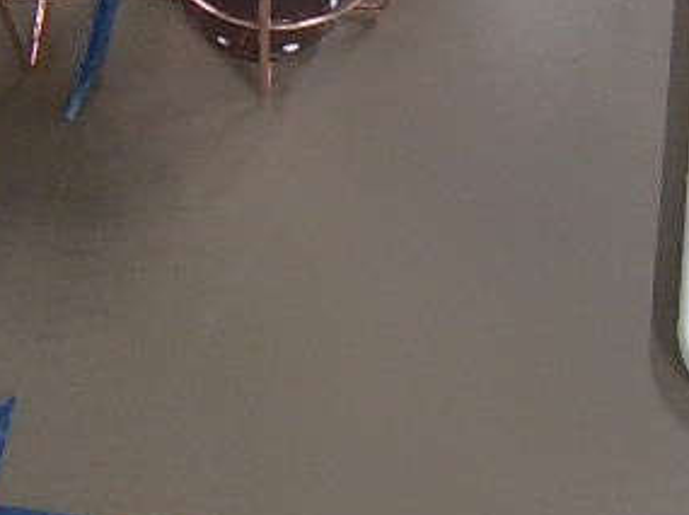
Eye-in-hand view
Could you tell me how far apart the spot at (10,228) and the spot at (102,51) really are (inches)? 3.1
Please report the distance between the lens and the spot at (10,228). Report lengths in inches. 16.5
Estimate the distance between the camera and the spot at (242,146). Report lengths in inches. 17.1
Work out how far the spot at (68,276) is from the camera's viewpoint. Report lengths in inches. 16.3
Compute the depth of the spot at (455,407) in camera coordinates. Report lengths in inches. 16.1
